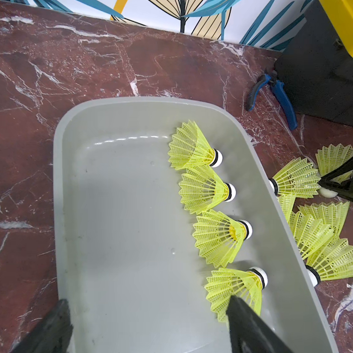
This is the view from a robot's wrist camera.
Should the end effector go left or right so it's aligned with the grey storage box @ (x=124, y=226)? Left.
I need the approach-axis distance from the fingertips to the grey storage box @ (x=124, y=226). ~0.156m.
